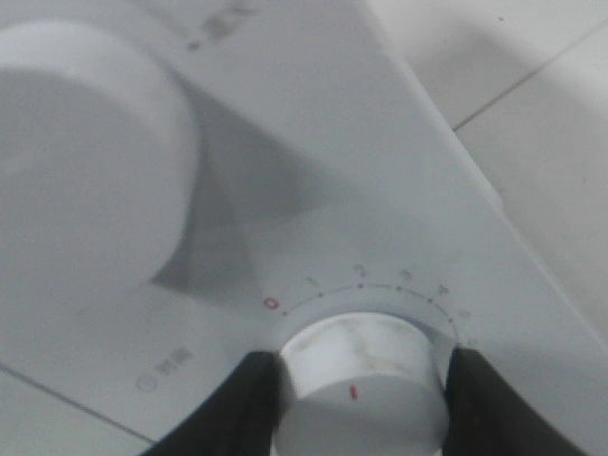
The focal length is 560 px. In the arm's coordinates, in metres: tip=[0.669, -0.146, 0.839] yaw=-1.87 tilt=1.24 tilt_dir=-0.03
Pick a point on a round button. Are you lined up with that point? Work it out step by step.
Round button: at (101, 145)
Spot straight below the gripper: (359, 394)
Offset right in the image ≈ 0.013 m, after correcting for the viewing angle (in raw pixels, the point is left of the landing spot)
Offset up in the image ≈ -0.003 m
Image right, in the arm's axes = (cos(yaw), sin(yaw)) = (cos(-1.87), sin(-1.87)) = (-0.295, -0.956)
Image up, in the arm's axes = (-sin(yaw), cos(yaw)) = (0.956, -0.295)
Move = offset right * image right + offset up * image up = 0.013 * (-0.295, -0.956) + (-0.003) * (0.956, -0.295) = (-0.007, -0.012) m
Target = tip + move = (0.669, -0.146) + (-0.007, -0.012) = (0.662, -0.158) m
Length of the move = sqrt((-0.007)^2 + (-0.012)^2) = 0.014 m
Lined up (within 0.02 m)? 0.014 < 0.02, so yes
